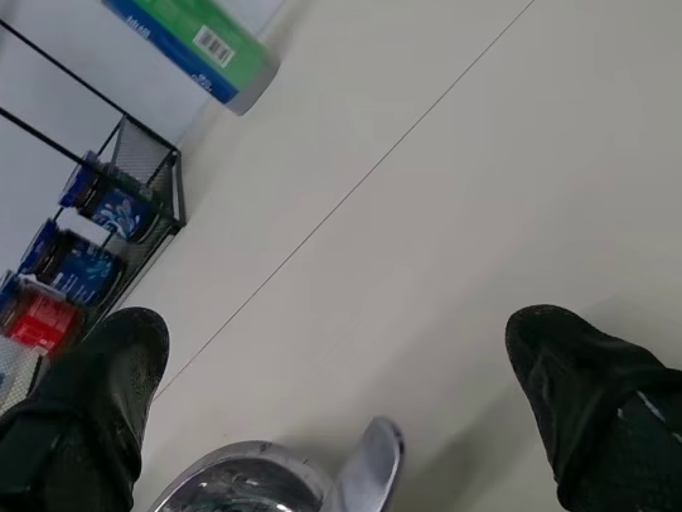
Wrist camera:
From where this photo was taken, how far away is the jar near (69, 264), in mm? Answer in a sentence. The jar near (69, 264) sits 450 mm from the camera.
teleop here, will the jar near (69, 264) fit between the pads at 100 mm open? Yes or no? Yes
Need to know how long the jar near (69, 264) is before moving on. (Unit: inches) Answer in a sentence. The estimate for the length of the jar near (69, 264) is 3 in.
